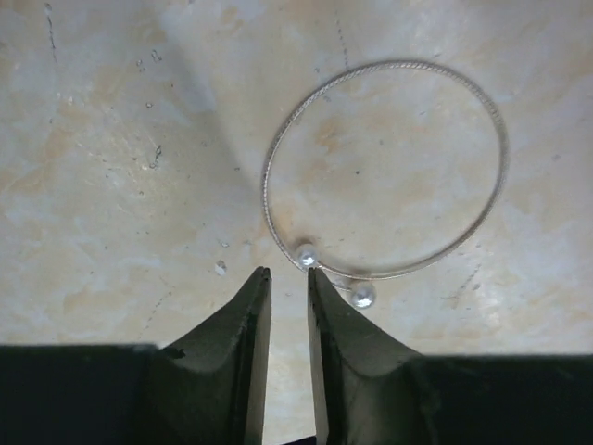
Depth comparison between point <82, 239> and point <44, 57>: which is farther?
A) point <82, 239>
B) point <44, 57>
Answer: A)
Is the distance from the camera to point <300, 64> smaller than the distance from the camera to point <276, 187>?
A) Yes
B) No
Answer: A)
How much deeper does point <504, 348> sit in the image than point <380, 42>?
A) 61 cm
B) 33 cm
C) 18 cm
D) 10 cm
Answer: D)
Length of the straight line joining point <82, 239> and point <44, 57>?
A) 16 cm
B) 11 cm
C) 8 cm
Answer: C)
Please compute the straight-line distance between point <504, 348> and point <300, 64>.
A) 4 cm
B) 21 cm
C) 7 cm
D) 12 cm
Answer: B)
